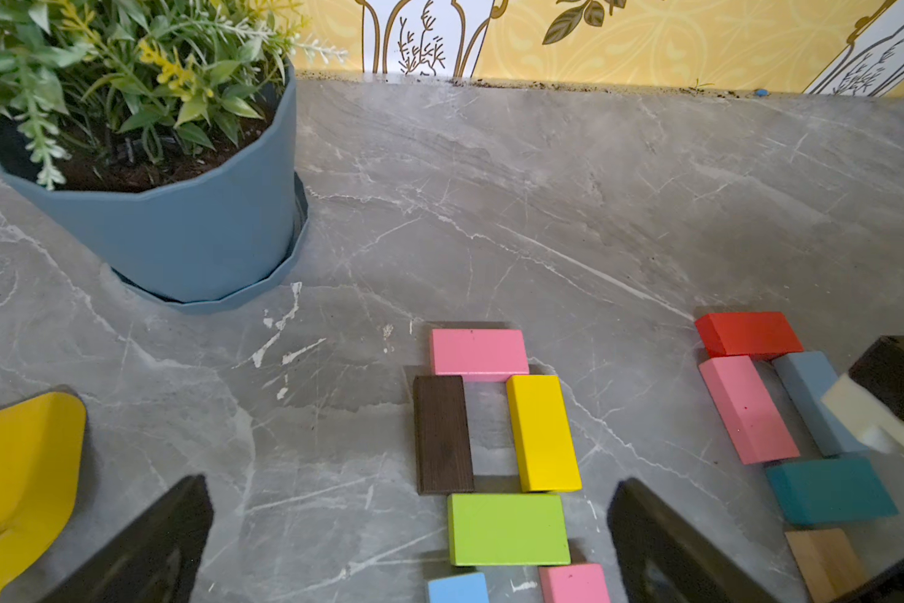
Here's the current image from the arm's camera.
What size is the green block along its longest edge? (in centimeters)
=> ~6.1 cm
